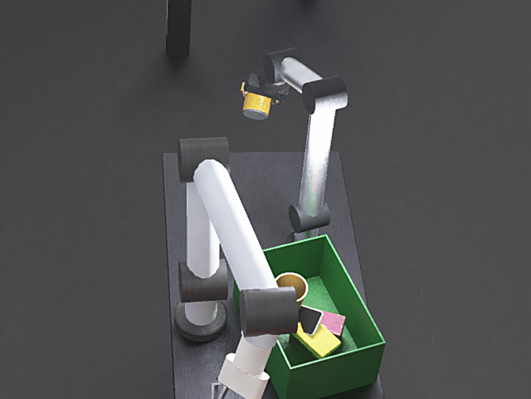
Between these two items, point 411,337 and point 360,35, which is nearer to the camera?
point 411,337

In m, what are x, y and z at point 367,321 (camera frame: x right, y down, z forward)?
(0.263, 0.312, 3.319)

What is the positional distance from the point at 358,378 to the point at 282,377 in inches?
8.36

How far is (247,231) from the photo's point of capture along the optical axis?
9.837ft

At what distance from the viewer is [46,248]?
4.473m

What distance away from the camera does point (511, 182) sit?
4.866m

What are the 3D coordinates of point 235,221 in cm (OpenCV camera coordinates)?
(-7.0, 5.1, 300.8)

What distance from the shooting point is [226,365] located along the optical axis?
9.734 feet

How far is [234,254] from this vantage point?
296.4 cm

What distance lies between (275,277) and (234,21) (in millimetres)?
2101

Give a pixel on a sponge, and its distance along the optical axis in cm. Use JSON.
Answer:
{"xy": [318, 342], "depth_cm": 331.5}

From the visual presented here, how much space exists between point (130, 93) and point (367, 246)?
1154 mm

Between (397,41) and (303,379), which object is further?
(397,41)

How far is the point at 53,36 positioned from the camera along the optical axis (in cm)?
524.1

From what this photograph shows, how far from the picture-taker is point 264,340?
2889 millimetres

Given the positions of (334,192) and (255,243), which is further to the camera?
(334,192)

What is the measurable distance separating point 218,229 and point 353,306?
1.793 feet

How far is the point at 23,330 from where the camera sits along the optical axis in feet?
13.865
